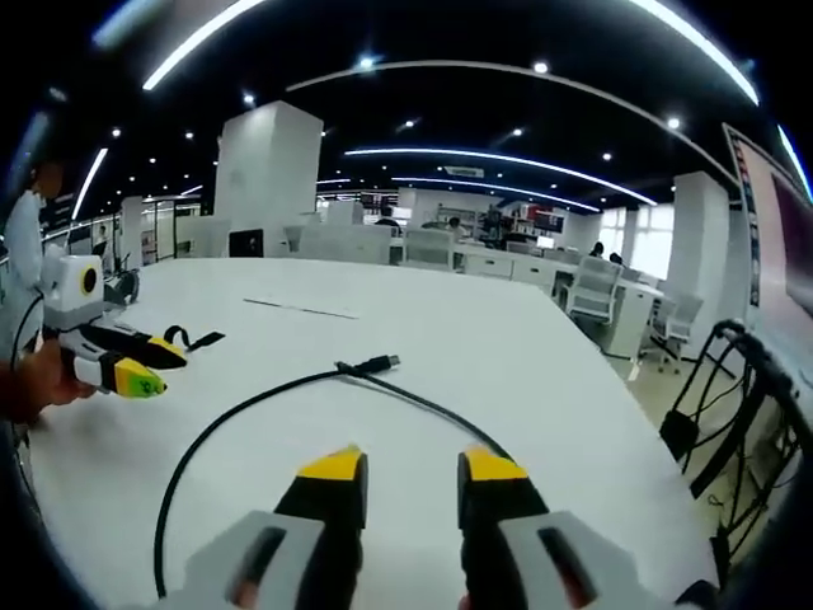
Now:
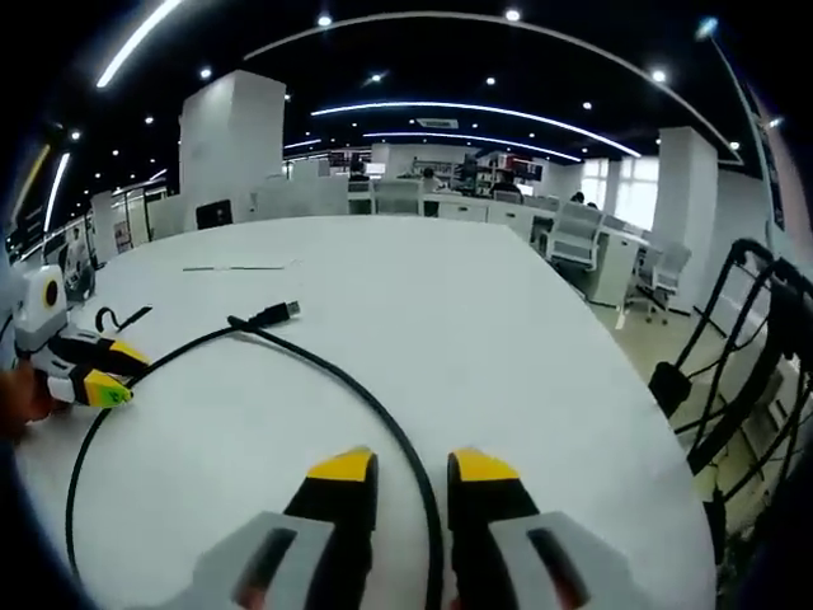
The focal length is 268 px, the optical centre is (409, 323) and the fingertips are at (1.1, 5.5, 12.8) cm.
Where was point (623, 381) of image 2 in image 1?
[632, 422]
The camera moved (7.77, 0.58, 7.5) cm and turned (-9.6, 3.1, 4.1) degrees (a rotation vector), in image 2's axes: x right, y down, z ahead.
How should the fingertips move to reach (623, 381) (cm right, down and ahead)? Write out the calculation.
Match in image 1: (632, 422)
Lens distortion: too large to triangulate
Depth ≈ 17.8 cm
Right of the camera ≈ 19.0 cm
Down from the camera ≈ 5.2 cm
From the fingertips = (right, down, depth) − fingertips = (19.0, 5.2, 17.8) − (1.1, 5.5, 12.8) = (17.9, -0.3, 5.0) cm
Between the fingers? no
